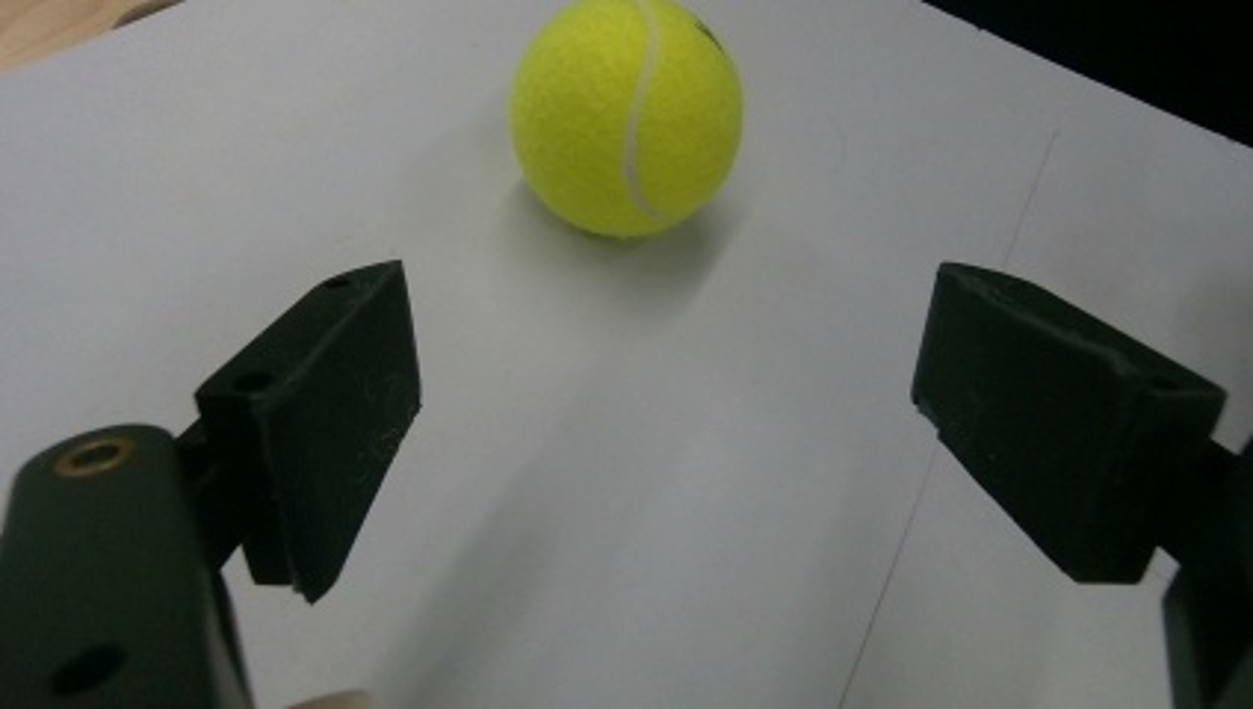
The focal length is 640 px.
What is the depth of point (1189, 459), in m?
0.069
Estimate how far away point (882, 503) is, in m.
0.170
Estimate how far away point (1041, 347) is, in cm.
7.8
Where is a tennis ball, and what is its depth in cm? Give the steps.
Location: (627, 101)
Edges: (512, 118), (740, 118)
Span in the image = 740 - 512 = 228 px
True span ≈ 6.1 cm
Depth = focal length × true span / span in the image = 640 × 6.1 / 228 = 17.1 cm
